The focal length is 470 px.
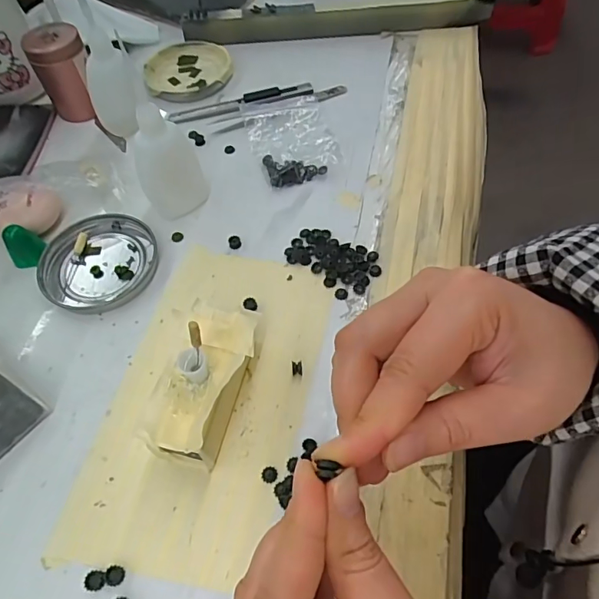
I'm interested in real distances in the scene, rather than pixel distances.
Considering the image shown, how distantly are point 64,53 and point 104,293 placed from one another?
8.25 inches

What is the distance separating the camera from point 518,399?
0.17 m

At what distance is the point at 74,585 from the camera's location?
0.23m

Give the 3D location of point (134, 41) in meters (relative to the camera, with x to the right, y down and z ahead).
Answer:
(-0.166, -0.260, 0.479)

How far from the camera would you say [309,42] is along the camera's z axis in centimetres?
46.7

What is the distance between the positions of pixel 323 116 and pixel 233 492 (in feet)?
1.00

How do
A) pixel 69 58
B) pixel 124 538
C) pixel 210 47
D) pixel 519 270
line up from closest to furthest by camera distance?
1. pixel 519 270
2. pixel 124 538
3. pixel 69 58
4. pixel 210 47

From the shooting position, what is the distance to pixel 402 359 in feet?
0.55

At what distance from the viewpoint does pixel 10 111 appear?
1.392 ft

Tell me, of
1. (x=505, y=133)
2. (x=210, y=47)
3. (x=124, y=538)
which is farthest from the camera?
(x=505, y=133)

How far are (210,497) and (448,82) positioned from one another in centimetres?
37.5

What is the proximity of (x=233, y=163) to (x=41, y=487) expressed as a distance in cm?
26.1

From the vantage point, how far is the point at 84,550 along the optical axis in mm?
237

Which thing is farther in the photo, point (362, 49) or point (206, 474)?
point (362, 49)

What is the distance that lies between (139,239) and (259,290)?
3.92 inches

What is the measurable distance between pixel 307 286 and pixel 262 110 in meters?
0.18

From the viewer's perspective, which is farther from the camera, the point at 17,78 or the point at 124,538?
the point at 17,78

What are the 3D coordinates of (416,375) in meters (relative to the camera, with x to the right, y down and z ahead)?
(0.040, 0.026, 0.161)

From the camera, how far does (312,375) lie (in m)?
0.28

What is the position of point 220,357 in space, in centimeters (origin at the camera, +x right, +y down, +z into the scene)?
(-4.3, 3.1, 25.5)

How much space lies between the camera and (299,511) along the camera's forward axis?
14.9 centimetres

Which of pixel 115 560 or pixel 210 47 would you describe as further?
pixel 210 47

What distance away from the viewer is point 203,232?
0.35 m
